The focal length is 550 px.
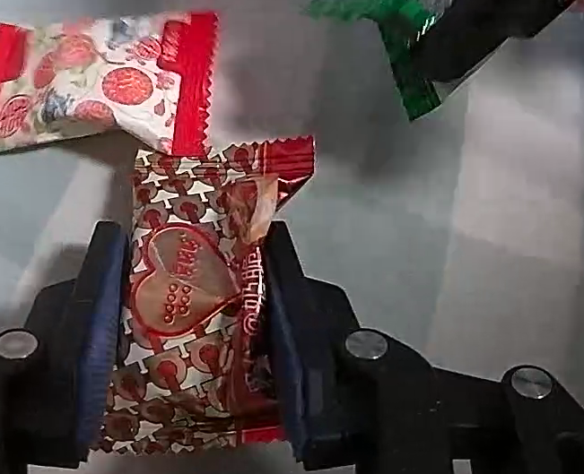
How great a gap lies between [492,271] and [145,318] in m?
0.129

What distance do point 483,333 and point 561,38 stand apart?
0.485 feet

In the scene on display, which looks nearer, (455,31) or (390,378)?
(390,378)

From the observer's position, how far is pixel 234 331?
0.352 ft

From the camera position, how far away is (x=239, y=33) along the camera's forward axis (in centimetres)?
19.0

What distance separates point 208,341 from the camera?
107mm

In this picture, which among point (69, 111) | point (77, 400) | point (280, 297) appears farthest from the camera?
point (69, 111)

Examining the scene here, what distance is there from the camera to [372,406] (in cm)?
7.5

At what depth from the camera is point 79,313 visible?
0.086 metres

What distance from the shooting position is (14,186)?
6.11 inches

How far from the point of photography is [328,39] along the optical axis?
0.199 meters

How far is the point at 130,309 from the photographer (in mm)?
108

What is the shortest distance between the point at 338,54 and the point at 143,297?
0.419 feet

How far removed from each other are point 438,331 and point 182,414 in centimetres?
10.1

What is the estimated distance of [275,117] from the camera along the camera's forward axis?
184 millimetres

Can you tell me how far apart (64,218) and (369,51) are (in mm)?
125

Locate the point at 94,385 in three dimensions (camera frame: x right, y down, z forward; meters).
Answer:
(-0.028, 0.023, 0.079)

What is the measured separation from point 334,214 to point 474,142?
66 mm

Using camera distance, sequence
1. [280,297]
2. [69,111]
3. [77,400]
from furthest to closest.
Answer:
[69,111] > [280,297] > [77,400]

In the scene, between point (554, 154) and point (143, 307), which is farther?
point (554, 154)

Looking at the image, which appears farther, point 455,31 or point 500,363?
point 500,363

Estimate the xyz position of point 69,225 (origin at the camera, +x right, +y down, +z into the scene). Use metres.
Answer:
(-0.065, -0.002, 0.157)

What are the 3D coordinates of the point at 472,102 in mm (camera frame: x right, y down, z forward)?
(72, -49, 208)
